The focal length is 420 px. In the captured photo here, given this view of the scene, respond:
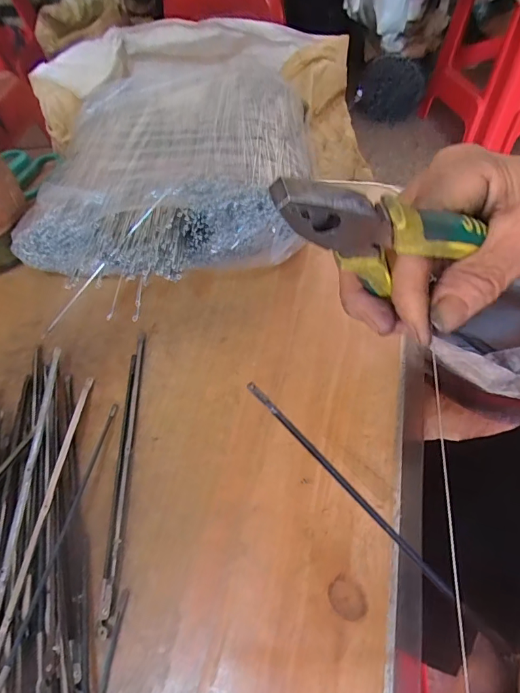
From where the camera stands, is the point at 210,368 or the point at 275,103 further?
the point at 275,103

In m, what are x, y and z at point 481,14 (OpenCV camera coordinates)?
(0.800, -1.200, 1.527)

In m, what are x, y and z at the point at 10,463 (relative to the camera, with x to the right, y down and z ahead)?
(-0.152, 0.071, 0.257)

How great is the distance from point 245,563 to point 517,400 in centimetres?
36.5

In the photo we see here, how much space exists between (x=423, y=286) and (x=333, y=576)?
0.518 feet

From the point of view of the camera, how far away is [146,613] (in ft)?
0.728

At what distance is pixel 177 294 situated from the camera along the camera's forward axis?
34.0 cm

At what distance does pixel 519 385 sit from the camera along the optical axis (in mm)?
464

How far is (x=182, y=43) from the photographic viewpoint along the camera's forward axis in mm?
481

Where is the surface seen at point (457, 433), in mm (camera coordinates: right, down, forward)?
(299, 132, 636)

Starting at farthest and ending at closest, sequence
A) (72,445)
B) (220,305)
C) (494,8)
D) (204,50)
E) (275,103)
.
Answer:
(494,8) > (204,50) > (275,103) > (220,305) > (72,445)

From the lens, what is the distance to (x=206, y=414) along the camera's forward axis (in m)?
0.283

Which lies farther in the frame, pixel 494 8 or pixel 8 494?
pixel 494 8

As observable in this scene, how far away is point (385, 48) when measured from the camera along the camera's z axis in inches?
67.99

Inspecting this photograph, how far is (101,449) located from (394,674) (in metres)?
0.204

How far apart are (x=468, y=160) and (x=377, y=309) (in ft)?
0.236

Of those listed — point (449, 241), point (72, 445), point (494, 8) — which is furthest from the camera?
point (494, 8)

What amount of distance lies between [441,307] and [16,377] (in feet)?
0.966

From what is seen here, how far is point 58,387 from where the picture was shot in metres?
0.303

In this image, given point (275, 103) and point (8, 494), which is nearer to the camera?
point (8, 494)

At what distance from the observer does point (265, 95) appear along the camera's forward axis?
367 millimetres

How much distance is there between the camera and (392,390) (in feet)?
0.912

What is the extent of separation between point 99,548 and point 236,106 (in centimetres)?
33.9
